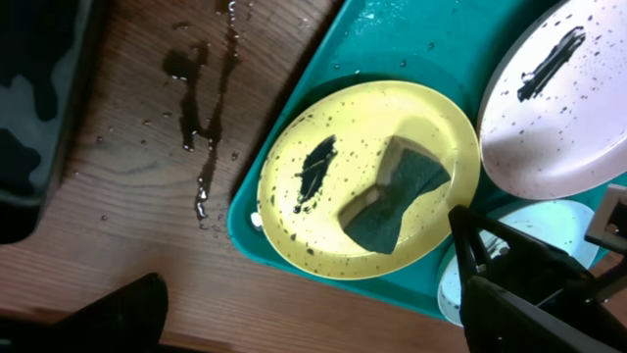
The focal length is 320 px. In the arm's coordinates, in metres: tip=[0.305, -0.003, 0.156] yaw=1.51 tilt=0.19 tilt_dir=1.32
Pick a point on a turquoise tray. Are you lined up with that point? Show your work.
Turquoise tray: pixel (432, 43)
Where the gripper would land: (274, 127)
Error right in the picture ~ 0.116 m
Error up in the picture ~ 0.053 m
Picture right, in the arm's axes = (cos(yaw), sin(yaw)) = (cos(1.51), sin(1.51)) = (0.061, 0.998)
Picture up, in the arm's axes = (-sin(yaw), cos(yaw)) = (-0.998, 0.061)
Move = error right * picture right + error up * picture up = 0.116 * (0.061, 0.998) + 0.053 * (-0.998, 0.061) = (-0.046, 0.119) m
New position = tip + move = (0.305, -0.003) + (-0.046, 0.119) = (0.259, 0.116) m
Distance to move = sqrt((-0.046)**2 + 0.119**2) = 0.128 m
Lined up (within 0.02 m)? 0.128 >= 0.02, so no
